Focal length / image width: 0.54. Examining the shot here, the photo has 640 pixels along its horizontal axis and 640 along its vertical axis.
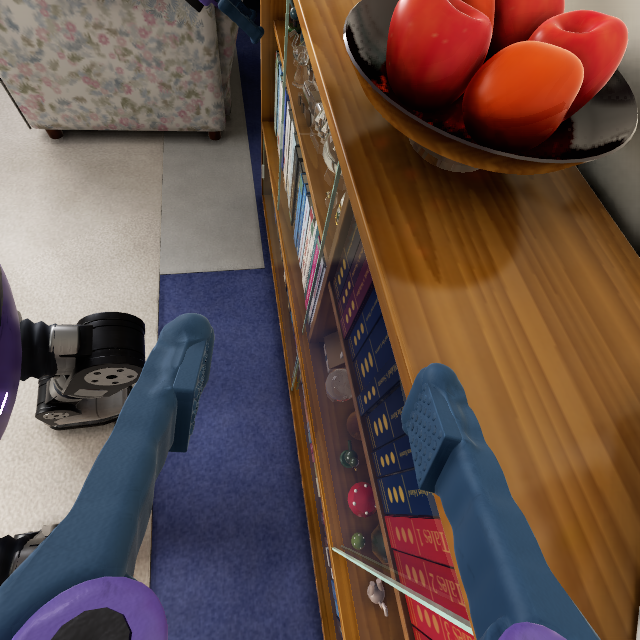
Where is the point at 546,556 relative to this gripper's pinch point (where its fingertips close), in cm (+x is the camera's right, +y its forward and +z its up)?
(12.6, 6.2, -10.9)

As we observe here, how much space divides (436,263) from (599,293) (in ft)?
0.451

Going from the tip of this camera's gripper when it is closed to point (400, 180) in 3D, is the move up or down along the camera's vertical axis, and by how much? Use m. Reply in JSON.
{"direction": "up", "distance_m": 0.145}

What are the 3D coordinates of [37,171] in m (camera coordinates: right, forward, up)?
(-1.011, 1.283, 0.532)

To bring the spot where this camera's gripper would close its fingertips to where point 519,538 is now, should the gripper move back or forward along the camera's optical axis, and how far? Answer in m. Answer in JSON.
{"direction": "back", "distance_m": 0.058}

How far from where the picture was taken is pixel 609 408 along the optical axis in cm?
24.3

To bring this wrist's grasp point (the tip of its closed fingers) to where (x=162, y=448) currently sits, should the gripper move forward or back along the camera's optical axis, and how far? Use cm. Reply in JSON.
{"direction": "back", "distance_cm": 4.9}

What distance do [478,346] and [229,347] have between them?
91.7cm

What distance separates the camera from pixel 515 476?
21.4 centimetres

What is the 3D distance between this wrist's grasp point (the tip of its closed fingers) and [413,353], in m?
0.126

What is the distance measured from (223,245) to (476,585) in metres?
1.268

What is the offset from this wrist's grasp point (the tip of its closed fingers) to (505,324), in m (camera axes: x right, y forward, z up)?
(0.139, 0.130, 0.017)

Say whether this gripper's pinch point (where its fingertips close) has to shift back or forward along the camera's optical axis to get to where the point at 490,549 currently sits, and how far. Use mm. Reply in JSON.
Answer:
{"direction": "back", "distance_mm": 59}

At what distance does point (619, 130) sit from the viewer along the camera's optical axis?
0.278 meters

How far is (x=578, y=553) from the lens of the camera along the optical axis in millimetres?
199

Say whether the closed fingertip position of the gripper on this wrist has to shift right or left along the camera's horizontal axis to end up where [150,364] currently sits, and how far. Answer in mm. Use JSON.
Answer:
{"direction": "left", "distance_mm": 45}

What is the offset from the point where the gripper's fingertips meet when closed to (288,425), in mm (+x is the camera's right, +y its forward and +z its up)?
(-85, 866, -274)

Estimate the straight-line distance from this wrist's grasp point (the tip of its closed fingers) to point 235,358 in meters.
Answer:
0.972

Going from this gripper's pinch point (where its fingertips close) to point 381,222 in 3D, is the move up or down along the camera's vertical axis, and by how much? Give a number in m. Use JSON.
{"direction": "up", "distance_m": 0.100}

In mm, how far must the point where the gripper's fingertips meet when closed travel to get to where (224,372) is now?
960
